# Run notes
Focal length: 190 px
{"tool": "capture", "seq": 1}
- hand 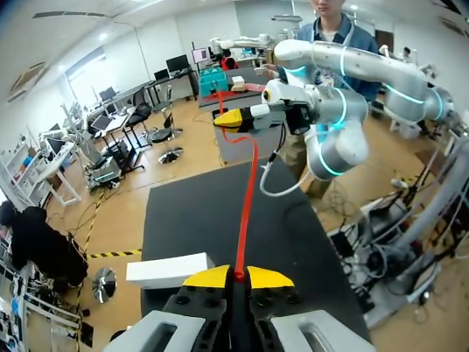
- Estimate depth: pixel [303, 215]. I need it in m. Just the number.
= 0.64
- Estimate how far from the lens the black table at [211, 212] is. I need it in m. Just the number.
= 0.73
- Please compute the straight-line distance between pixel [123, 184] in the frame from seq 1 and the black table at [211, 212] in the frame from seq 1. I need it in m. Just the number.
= 2.18
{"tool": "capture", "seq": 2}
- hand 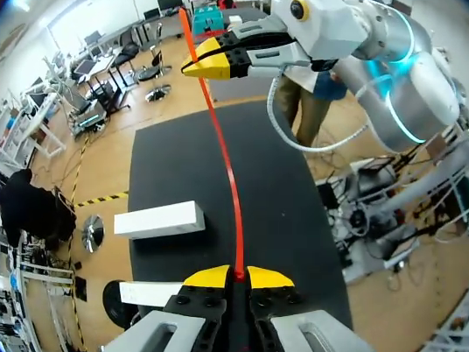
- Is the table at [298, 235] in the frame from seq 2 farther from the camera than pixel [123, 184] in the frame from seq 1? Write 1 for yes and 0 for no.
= 0
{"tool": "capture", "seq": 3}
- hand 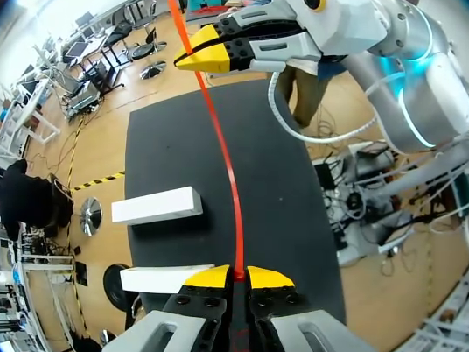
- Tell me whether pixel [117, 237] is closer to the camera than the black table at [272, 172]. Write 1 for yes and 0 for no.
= 0
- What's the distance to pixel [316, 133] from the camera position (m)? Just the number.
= 1.53
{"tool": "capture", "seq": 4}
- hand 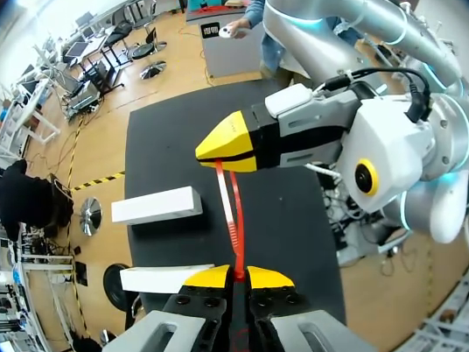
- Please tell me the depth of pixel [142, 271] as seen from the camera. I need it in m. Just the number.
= 0.43
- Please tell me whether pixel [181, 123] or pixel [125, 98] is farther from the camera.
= pixel [125, 98]
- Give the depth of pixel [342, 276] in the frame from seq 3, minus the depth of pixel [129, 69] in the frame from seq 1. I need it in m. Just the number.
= -2.89
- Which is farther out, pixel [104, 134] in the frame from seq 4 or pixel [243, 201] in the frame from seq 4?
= pixel [104, 134] in the frame from seq 4
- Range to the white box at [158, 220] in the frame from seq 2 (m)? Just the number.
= 0.48
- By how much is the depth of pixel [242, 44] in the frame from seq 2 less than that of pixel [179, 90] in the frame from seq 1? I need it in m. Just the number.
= 4.28
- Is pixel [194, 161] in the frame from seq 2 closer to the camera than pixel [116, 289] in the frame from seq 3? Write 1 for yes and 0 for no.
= 1
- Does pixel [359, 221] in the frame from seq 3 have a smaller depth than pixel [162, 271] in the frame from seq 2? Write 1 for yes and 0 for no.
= 0
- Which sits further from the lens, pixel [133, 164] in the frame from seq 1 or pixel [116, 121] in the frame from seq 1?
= pixel [133, 164] in the frame from seq 1
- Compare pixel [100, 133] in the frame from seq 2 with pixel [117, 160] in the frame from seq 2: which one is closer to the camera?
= pixel [117, 160] in the frame from seq 2
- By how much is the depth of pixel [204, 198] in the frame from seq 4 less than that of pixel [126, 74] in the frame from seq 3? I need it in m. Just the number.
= 1.46
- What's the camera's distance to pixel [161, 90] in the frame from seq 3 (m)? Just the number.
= 1.83
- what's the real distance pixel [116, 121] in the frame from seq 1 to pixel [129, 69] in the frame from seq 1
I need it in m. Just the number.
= 3.24
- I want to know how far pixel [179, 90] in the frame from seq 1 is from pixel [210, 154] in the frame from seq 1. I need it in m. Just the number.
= 3.10
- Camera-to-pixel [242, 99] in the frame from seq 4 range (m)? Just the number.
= 0.72
